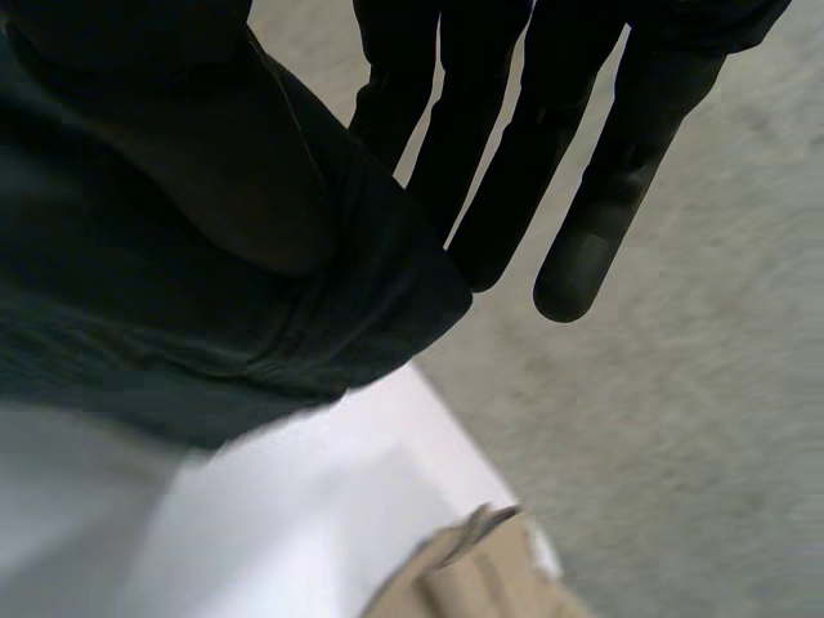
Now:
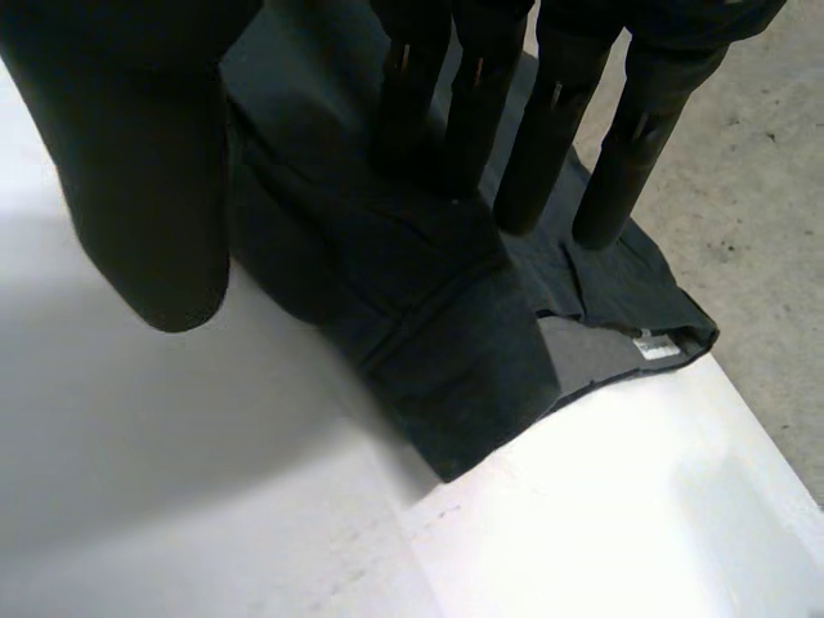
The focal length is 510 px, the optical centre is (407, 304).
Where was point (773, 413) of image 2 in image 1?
[460, 410]
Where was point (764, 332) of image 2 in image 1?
[448, 356]
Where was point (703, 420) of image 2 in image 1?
[379, 430]
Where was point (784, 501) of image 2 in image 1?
[446, 470]
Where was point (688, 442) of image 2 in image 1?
[353, 449]
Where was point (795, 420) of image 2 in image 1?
[472, 412]
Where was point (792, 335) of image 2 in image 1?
[463, 357]
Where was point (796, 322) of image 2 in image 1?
[464, 348]
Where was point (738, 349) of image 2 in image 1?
[436, 369]
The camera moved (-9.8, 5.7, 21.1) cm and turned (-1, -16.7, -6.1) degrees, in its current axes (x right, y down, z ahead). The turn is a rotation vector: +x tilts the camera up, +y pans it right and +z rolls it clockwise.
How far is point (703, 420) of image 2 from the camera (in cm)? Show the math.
Match in image 1: (379, 430)
Lens distortion: small
Corrected for the turn = (379, 430) rotated by (1, 16.7, 6.1) degrees = (516, 428)
Disparity in x = 516 - 703 = -187 px
Pixels from centre = 516 - 407 = 109 px
Depth = (focal length * move right - pixels from centre * move ahead) / disparity = (510 * (-9.8) - 109 * 21.1) / (-187) = (-4998 - 2299.9) / (-187) = -7297.9 / (-187) = 39.0 cm
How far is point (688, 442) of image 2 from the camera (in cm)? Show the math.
Match in image 1: (353, 449)
Lens distortion: small
Corrected for the turn = (353, 449) rotated by (1, 16.7, 6.1) degrees = (488, 442)
Disparity in x = 488 - 688 = -200 px
Pixels from centre = 488 - 407 = 81 px
Depth = (focal length * move right - pixels from centre * move ahead) / disparity = (510 * (-9.8) - 81 * 21.1) / (-200) = (-4998 - 1709.1) / (-200) = -6707.1 / (-200) = 33.5 cm
